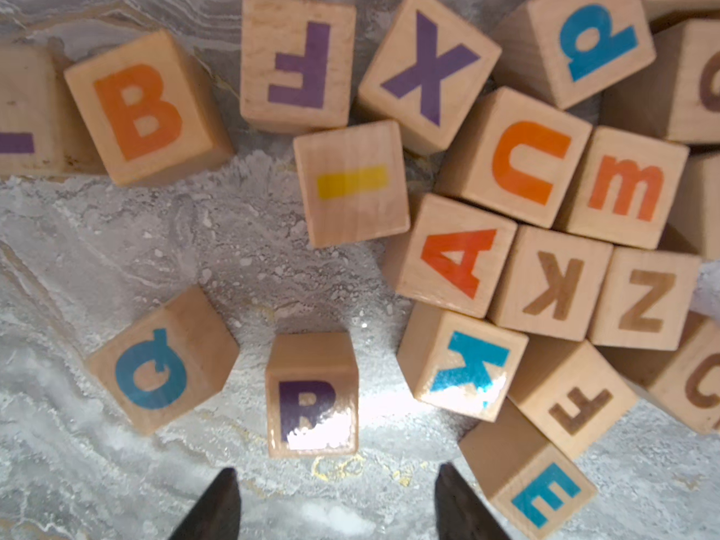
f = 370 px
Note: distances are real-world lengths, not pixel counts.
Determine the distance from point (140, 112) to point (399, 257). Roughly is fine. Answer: 3in
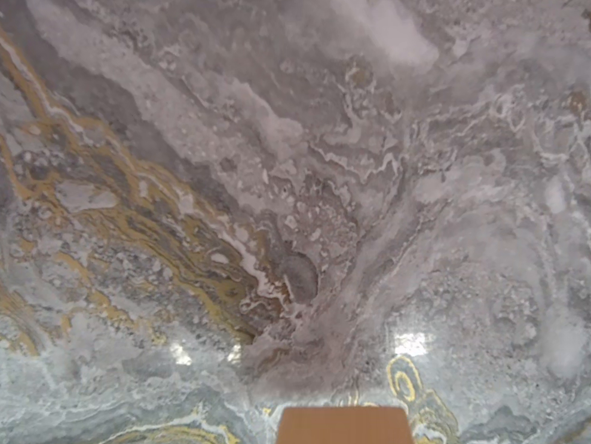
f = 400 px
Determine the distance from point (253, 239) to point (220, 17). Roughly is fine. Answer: 2in
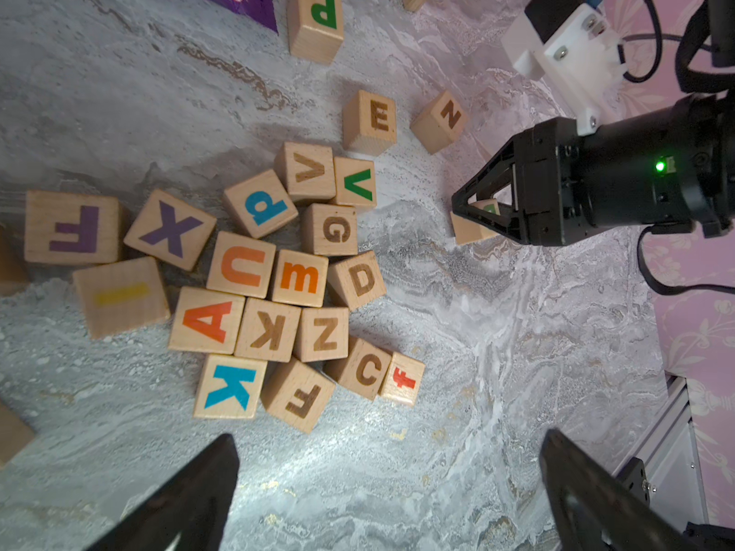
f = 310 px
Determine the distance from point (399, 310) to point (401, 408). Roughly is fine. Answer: 3in
